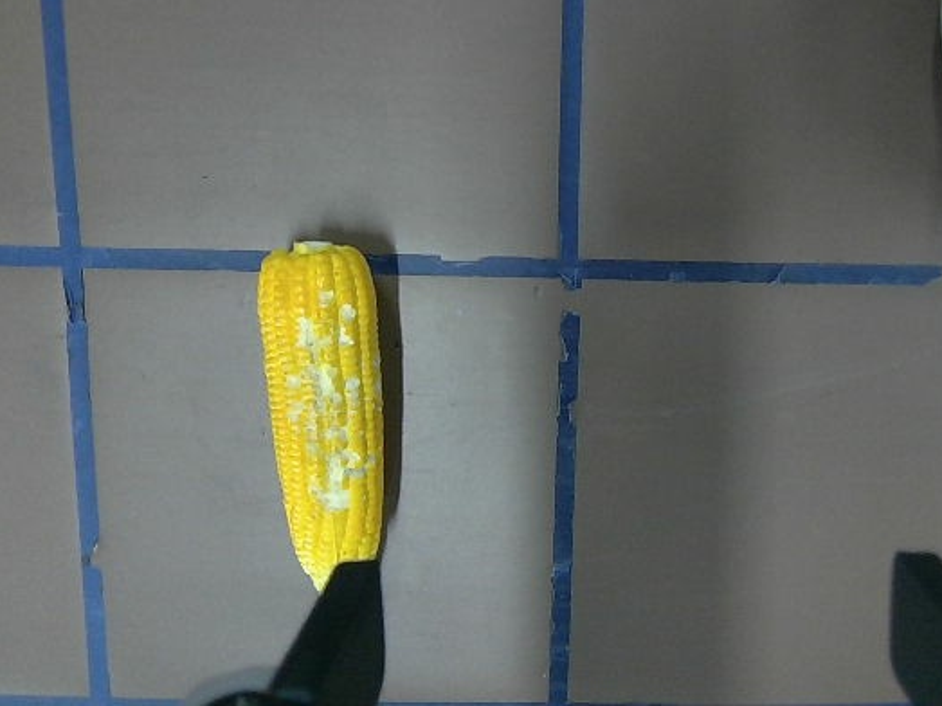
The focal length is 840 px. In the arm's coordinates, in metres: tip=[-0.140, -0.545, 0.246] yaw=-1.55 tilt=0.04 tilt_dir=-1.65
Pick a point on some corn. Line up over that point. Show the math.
Corn: at (317, 296)
Where the gripper would land: (575, 334)
Error right in the picture ≈ -0.113 m
Error up in the picture ≈ 0.027 m
Picture right, in the arm's axes = (cos(yaw), sin(yaw)) = (cos(-1.55), sin(-1.55)) = (0.021, -1.000)
Picture up, in the arm's axes = (-sin(yaw), cos(yaw)) = (1.000, 0.021)
Move = error right * picture right + error up * picture up = -0.113 * (0.021, -1.000) + 0.027 * (1.000, 0.021) = (0.025, 0.114) m
Target = tip + move = (-0.140, -0.545) + (0.025, 0.114) = (-0.115, -0.431) m
Distance to move = sqrt(0.025^2 + 0.114^2) = 0.117 m
Lined up already (within 0.02 m)? 0.117 >= 0.02, so no
